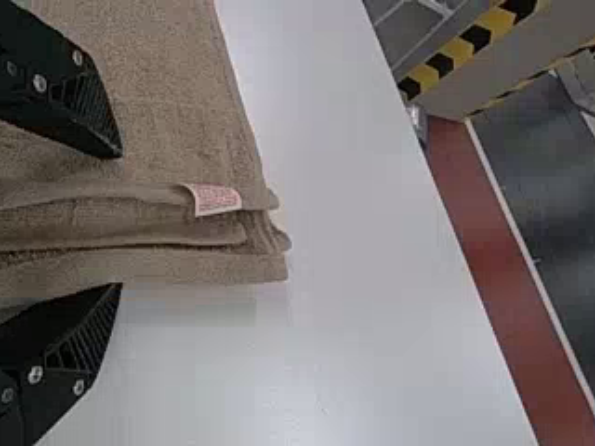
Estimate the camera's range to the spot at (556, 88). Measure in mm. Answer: 5154
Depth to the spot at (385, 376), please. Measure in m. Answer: 0.274
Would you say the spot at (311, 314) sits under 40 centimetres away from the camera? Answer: Yes
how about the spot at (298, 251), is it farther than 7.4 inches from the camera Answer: Yes
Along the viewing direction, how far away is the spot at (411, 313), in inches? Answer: 12.4
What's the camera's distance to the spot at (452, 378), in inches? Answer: 12.5
